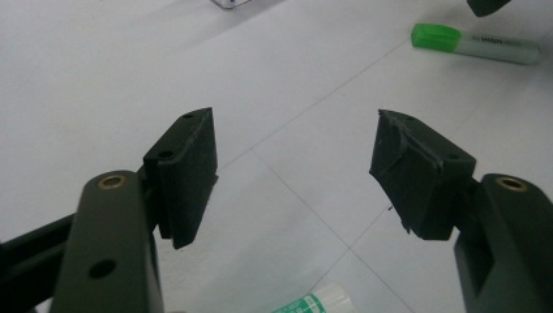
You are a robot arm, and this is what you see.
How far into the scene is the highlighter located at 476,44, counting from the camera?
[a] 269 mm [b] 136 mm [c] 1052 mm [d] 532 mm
a
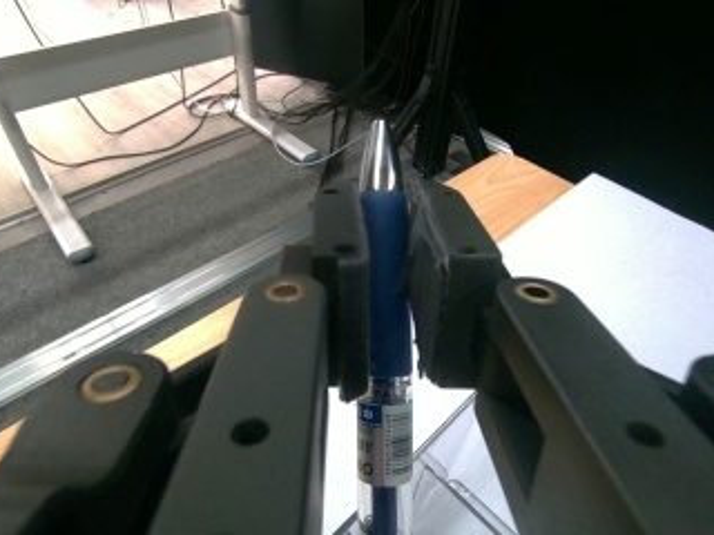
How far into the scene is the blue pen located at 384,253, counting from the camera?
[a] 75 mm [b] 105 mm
b
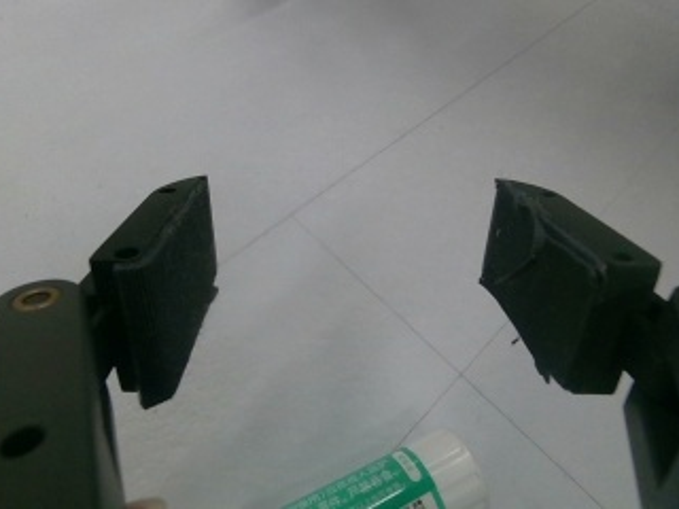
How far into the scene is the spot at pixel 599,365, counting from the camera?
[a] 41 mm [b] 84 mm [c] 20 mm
b
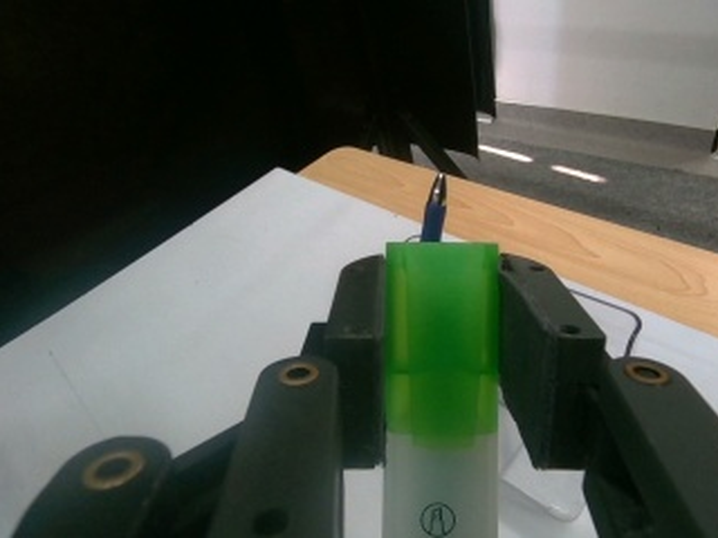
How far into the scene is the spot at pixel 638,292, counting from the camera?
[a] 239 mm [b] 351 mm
b
